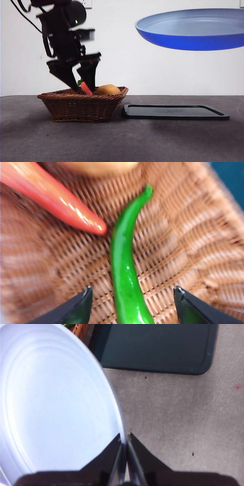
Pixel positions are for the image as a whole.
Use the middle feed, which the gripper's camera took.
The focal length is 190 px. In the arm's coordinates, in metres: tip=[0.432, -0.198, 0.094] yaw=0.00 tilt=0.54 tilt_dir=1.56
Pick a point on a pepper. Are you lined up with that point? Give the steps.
Pepper: at (129, 296)
Going straight down, the gripper lands at: (134, 297)
Offset right in the image ≈ -0.005 m
Offset up in the image ≈ 0.001 m
Image right, in the arm's axes = (cos(yaw), sin(yaw)) = (cos(0.00), sin(0.00)) = (1.000, 0.000)
Image up, in the arm's axes = (-sin(yaw), cos(yaw)) = (0.000, 1.000)
Move = offset right × image right + offset up × image up = -0.005 × (1.000, 0.000) + 0.001 × (0.000, 1.000) = (-0.005, 0.001) m
Target = tip + move = (0.432, -0.198) + (-0.005, 0.001) = (0.427, -0.197) m
Length of the move = √((-0.005)² + 0.001²) = 0.005 m
Lined up (within 0.02 m)? 0.005 < 0.02, so yes
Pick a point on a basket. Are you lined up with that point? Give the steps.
Basket: at (196, 259)
Going straight down, the gripper lands at: (134, 297)
Offset right in the image ≈ 0.065 m
Offset up in the image ≈ 0.037 m
Image right, in the arm's axes = (cos(yaw), sin(yaw)) = (cos(0.00), sin(0.00)) = (1.000, 0.000)
Image up, in the arm's axes = (-sin(yaw), cos(yaw)) = (0.000, 1.000)
Move = offset right × image right + offset up × image up = 0.065 × (1.000, 0.000) + 0.037 × (0.000, 1.000) = (0.065, 0.037) m
Target = tip + move = (0.432, -0.198) + (0.065, 0.037) = (0.497, -0.161) m
Length of the move = √(0.065² + 0.037²) = 0.075 m
Lined up (within 0.02 m)? 0.075 ≥ 0.02, so no
